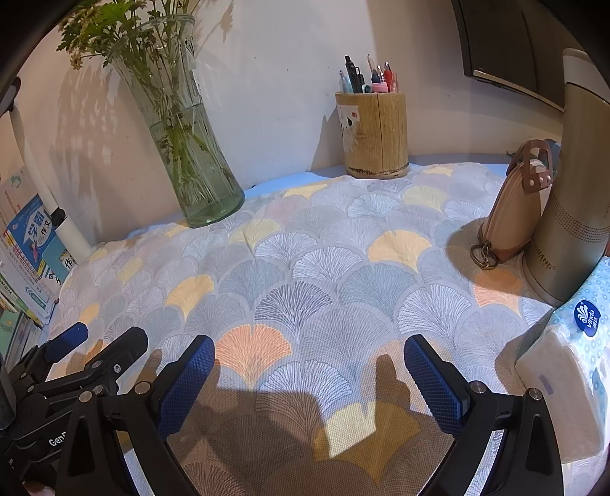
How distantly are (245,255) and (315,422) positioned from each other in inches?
6.35

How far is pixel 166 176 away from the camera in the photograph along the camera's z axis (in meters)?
0.323

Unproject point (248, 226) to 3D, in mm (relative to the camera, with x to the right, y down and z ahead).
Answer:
(-66, -49, 254)

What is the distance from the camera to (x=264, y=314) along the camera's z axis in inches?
6.74

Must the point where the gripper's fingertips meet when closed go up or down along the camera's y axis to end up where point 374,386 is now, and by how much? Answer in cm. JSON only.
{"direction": "down", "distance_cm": 3.1}

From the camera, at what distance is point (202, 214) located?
0.285 metres

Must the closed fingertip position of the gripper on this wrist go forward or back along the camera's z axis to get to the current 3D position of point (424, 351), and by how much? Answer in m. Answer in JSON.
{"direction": "back", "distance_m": 0.041}

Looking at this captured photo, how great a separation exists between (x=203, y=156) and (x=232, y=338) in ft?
0.782

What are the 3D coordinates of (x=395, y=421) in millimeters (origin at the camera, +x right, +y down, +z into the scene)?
(48, 82, 103)

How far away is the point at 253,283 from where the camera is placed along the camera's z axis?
194 mm

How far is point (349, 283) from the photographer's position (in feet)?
0.574

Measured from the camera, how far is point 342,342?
14.3 centimetres

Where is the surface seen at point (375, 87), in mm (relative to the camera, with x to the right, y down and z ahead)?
(80, -216, 208)

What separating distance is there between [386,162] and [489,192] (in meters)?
0.147

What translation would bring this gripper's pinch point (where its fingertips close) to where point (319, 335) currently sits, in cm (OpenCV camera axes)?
(0.7, 0.6, 2.2)

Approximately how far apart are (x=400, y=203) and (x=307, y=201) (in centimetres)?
10.5

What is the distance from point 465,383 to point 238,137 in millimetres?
375

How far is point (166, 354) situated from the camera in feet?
0.519

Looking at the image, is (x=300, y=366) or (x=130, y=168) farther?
(x=130, y=168)

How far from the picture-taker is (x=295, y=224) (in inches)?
9.45

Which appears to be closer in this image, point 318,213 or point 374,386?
point 374,386

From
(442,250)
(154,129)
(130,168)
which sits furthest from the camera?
(130,168)

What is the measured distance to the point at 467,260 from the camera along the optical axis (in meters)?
0.164

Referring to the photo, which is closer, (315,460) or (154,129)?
(315,460)

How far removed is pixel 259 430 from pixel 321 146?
36.5 cm

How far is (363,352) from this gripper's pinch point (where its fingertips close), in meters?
0.037

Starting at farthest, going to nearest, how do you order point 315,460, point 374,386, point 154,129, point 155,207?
point 155,207 → point 154,129 → point 374,386 → point 315,460
